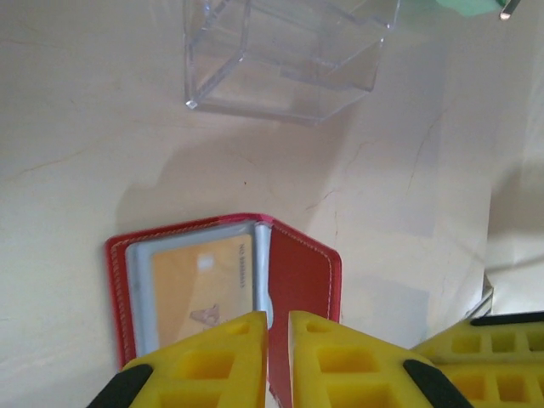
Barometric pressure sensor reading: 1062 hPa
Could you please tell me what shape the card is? The card is rectangular.
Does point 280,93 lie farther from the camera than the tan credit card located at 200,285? Yes.
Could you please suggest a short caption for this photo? Open red card holder near yellow gripper
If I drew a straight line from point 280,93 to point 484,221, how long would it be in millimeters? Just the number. 497
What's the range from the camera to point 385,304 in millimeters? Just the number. 343
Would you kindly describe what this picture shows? A robot's yellow gripper fingers are over a pale surface with an open red card holder containing a tan card, and a clear plastic container sits nearby.
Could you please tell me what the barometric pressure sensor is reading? The barometric pressure sensor reads 1062 hPa.
